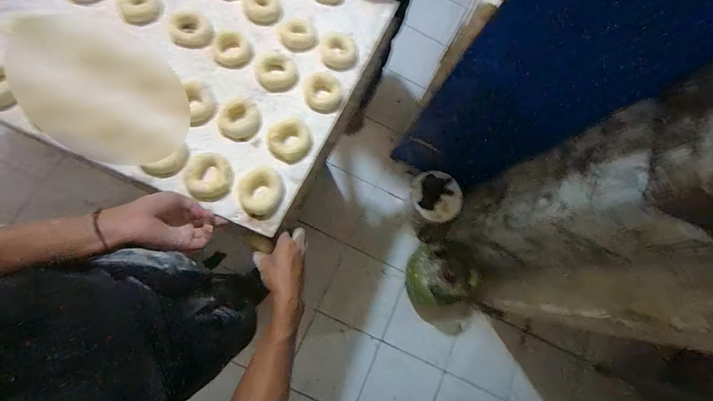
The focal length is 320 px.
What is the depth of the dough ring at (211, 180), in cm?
49.3
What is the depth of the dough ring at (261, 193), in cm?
49.3
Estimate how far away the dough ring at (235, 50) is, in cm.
58.2
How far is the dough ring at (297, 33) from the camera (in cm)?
61.0
